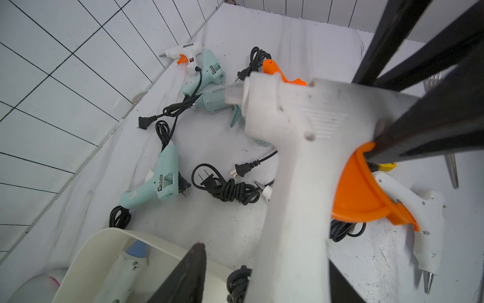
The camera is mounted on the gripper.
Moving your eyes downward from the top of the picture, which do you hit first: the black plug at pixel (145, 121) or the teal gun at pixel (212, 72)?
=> The teal gun
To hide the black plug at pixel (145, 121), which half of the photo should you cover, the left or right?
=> Left
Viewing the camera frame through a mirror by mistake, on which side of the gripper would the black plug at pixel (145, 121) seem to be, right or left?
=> Right
